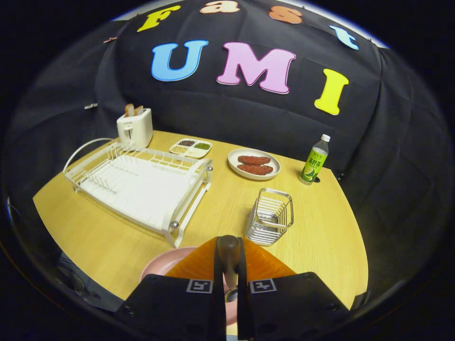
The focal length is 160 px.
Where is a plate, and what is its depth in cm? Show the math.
Location: (241, 152)
Edge pixels: (228, 160), (279, 168)
Size in pixels = sqrt((279 - 228)**2 + (168 - 160)**2) = 52 px
True size ~ 19.3 cm
Depth = focal length * true size / size in pixels = 160 * 19.3 / 52 = 59.4 cm
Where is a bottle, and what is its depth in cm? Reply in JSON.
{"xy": [319, 153], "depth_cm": 44.4}
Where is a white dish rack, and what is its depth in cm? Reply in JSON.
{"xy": [148, 183], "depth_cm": 39.7}
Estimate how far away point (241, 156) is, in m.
0.577
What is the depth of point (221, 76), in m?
0.562
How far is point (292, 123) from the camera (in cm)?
67.1
